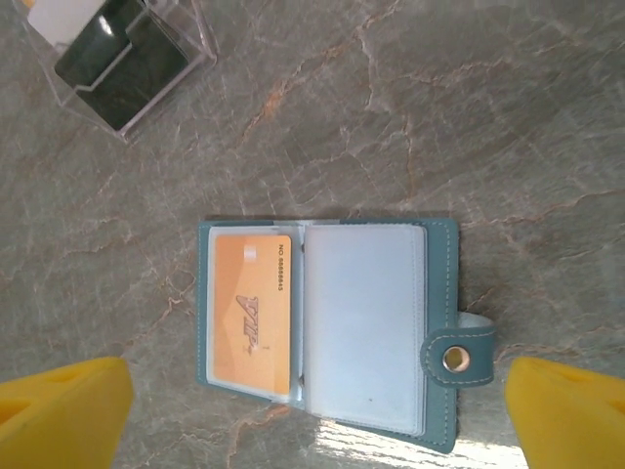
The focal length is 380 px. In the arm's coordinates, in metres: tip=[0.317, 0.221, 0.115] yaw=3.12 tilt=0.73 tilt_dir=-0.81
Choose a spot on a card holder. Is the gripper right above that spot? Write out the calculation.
Card holder: at (430, 333)
Where the gripper would land: (424, 317)
Error right in the image ≈ 0.004 m
Error up in the image ≈ -0.006 m
Image right, in the arm's axes = (cos(yaw), sin(yaw)) = (cos(3.12), sin(3.12)) = (-1.000, 0.022)
Image up, in the arm's axes = (-sin(yaw), cos(yaw)) = (-0.022, -1.000)
Move = error right · image right + error up · image up = 0.004 · (-1.000, 0.022) + (-0.006) · (-0.022, -1.000) = (-0.004, 0.006) m
Target = tip + move = (0.317, 0.221) + (-0.004, 0.006) = (0.313, 0.227) m
Length of the move = √((-0.004)² + 0.006²) = 0.007 m
Lined up (within 0.02 m)? 0.007 < 0.02, so yes
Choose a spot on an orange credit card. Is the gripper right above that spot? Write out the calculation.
Orange credit card: at (252, 313)
Where the gripper would land: (424, 317)
Error right in the image ≈ -0.096 m
Error up in the image ≈ -0.006 m
Image right, in the arm's axes = (cos(yaw), sin(yaw)) = (cos(3.12), sin(3.12)) = (-1.000, 0.022)
Image up, in the arm's axes = (-sin(yaw), cos(yaw)) = (-0.022, -1.000)
Move = error right · image right + error up · image up = -0.096 · (-1.000, 0.022) + (-0.006) · (-0.022, -1.000) = (0.096, 0.004) m
Target = tip + move = (0.317, 0.221) + (0.096, 0.004) = (0.413, 0.225) m
Length of the move = √(0.096² + 0.004²) = 0.096 m
Lined up (within 0.02 m)? 0.096 ≥ 0.02, so no
